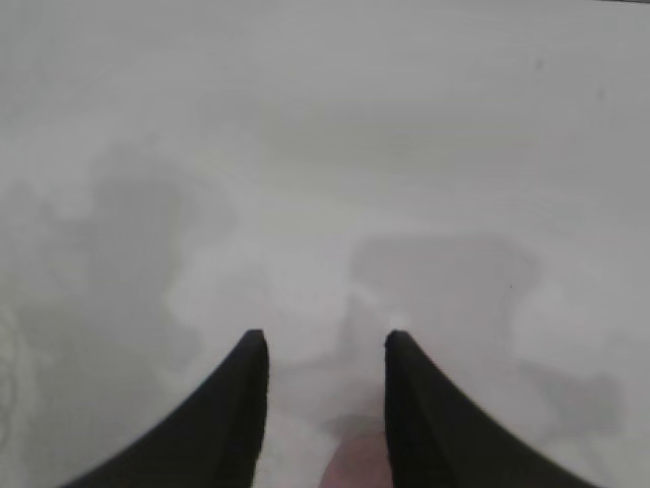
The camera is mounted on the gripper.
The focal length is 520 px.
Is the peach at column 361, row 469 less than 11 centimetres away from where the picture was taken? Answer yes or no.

no

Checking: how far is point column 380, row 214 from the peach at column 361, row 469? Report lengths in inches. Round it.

5

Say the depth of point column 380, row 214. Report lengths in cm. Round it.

28

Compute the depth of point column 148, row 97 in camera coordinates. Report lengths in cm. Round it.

33

